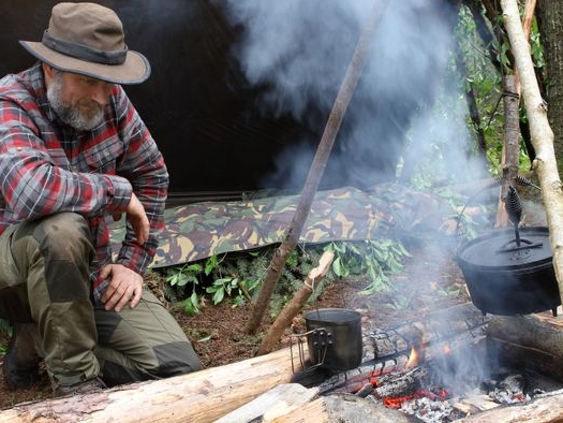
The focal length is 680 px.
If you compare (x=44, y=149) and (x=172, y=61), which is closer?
(x=44, y=149)

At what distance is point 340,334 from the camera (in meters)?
2.69

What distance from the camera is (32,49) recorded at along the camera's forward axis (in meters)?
2.64

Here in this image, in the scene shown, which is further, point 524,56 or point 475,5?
point 475,5

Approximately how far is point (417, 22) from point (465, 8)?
552 millimetres

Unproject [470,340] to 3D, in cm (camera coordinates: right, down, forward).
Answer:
(83, 57, 314)

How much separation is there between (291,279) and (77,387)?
6.95ft

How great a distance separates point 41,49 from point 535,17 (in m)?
3.62

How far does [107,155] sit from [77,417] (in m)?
1.23

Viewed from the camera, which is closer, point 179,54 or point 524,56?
point 524,56

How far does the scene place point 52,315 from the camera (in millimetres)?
2628

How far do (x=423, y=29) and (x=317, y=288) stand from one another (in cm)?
193

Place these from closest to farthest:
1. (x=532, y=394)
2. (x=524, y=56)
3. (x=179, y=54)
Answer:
1. (x=524, y=56)
2. (x=532, y=394)
3. (x=179, y=54)

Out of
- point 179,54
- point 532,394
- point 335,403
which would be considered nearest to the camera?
point 335,403

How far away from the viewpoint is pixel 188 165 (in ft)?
17.0

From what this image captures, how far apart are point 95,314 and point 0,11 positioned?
2.10 metres

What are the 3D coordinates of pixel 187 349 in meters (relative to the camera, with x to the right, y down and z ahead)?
(-0.43, 0.61, 3.04)

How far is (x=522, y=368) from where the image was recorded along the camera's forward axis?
307 centimetres

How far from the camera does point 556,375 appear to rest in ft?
9.55

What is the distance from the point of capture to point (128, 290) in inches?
120

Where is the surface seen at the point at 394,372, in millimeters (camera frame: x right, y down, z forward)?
(469, 673, 2961)

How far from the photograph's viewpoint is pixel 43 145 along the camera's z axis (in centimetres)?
275

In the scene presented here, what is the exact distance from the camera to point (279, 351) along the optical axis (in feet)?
9.39
